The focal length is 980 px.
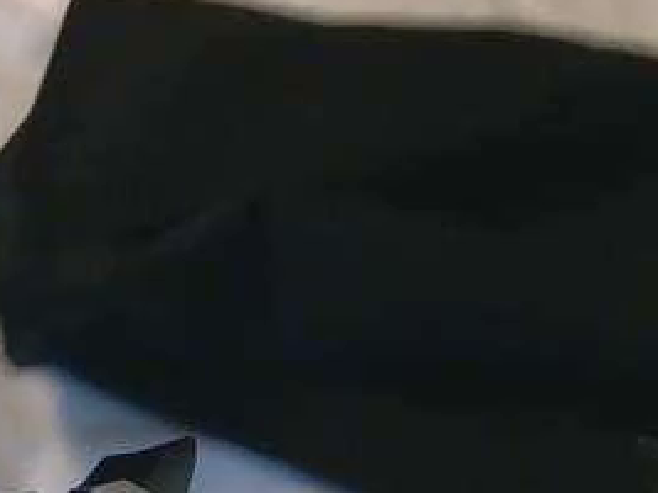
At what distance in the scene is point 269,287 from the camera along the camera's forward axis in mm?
255

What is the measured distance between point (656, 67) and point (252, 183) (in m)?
0.152

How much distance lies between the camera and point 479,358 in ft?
0.860

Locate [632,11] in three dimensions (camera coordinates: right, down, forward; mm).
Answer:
(136, -106, 431)

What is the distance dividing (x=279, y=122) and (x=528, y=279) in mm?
84

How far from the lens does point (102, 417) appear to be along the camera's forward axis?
25.7 centimetres

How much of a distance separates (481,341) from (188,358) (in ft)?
0.255

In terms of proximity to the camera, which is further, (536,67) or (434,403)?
(536,67)

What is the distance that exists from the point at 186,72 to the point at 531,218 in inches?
4.44

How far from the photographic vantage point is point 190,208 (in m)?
0.264

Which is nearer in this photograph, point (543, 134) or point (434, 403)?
point (434, 403)

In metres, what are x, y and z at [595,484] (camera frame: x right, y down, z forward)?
(0.073, 0.065, 0.266)

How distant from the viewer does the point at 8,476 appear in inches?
9.57

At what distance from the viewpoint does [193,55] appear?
11.66 inches

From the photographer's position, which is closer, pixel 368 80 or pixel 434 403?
pixel 434 403

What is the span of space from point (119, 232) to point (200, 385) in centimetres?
4.6

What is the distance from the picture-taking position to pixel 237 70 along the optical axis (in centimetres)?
29.2

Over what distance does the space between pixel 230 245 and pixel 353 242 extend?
33mm

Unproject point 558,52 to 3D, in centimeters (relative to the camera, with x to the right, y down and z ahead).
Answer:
(7.6, -6.4, 31.7)

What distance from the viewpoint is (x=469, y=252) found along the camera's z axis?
269 millimetres

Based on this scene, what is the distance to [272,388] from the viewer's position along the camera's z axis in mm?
260
